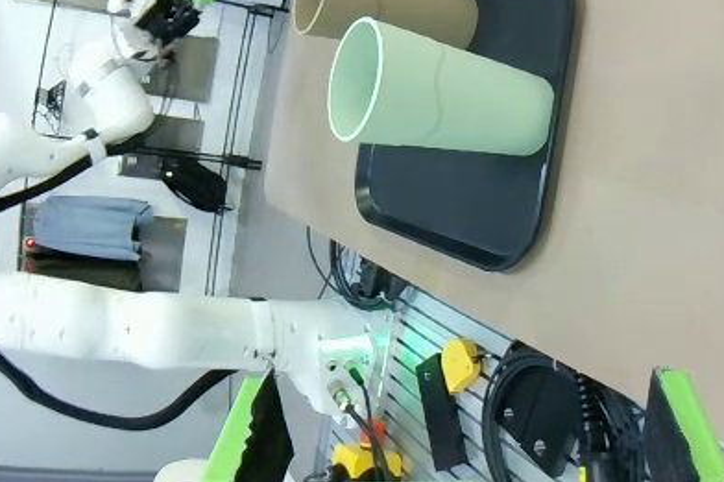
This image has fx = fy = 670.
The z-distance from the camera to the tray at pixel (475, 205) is 23 inches.
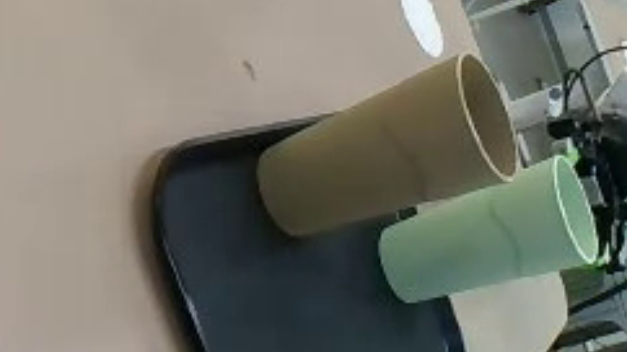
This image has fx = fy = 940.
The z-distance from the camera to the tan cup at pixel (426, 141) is 22 inches.
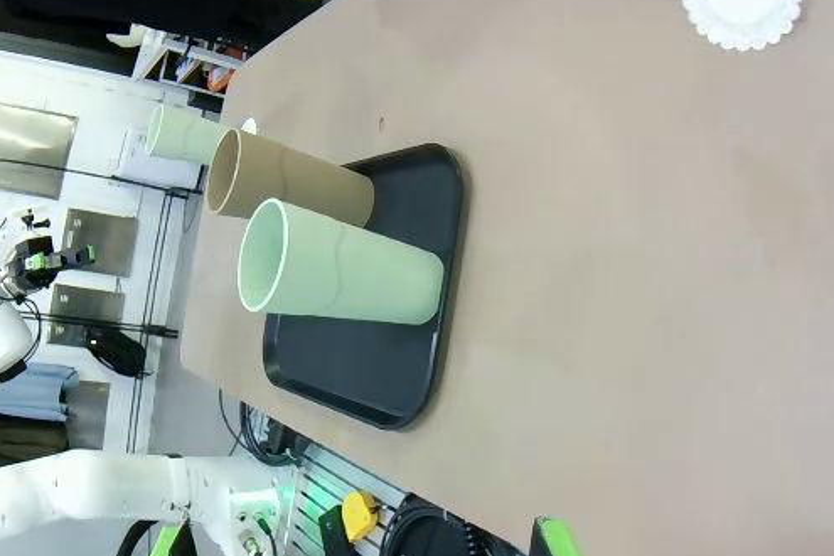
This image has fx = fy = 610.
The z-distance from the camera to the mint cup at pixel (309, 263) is 17 inches.
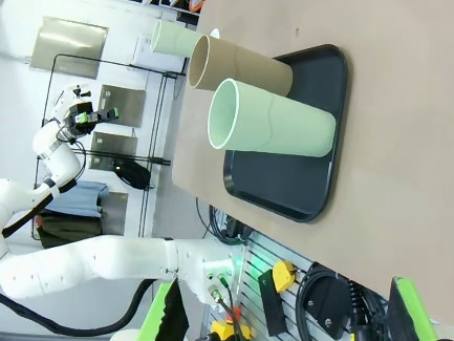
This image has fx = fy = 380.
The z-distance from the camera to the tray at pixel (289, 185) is 24 inches.
